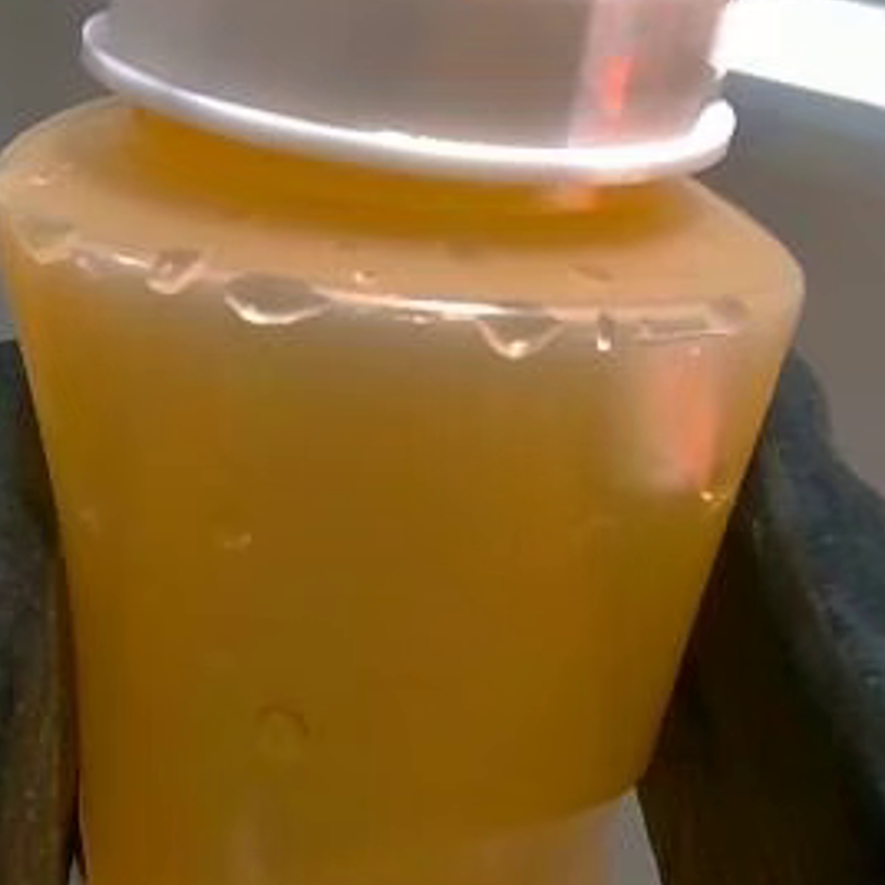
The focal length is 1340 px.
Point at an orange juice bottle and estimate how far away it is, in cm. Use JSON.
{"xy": [401, 341], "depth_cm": 6.0}
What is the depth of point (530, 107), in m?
0.063
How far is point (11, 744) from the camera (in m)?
0.061
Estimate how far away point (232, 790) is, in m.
0.075
